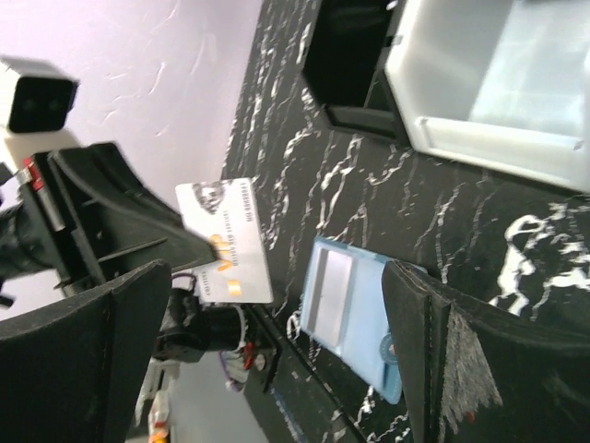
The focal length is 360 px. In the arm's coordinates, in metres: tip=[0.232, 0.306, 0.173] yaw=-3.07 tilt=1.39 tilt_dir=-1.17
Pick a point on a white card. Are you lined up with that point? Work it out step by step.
White card: pixel (218, 209)
Spot straight below the gripper: (494, 290)
Offset right in the picture ~ -0.083 m
Offset up in the picture ~ 0.051 m
Picture right, in the arm's axes = (cos(yaw), sin(yaw)) = (cos(-3.07), sin(-3.07)) = (-0.997, -0.072)
Picture up, in the arm's axes = (-sin(yaw), cos(yaw)) = (0.072, -0.997)
Move = offset right * picture right + offset up * picture up = -0.083 * (-0.997, -0.072) + 0.051 * (0.072, -0.997) = (0.086, -0.045) m
Target = tip + move = (0.232, 0.306) + (0.086, -0.045) = (0.318, 0.261) m
Length of the move = sqrt(0.086**2 + (-0.045)**2) = 0.097 m
Lined up (within 0.02 m)? 0.097 >= 0.02, so no
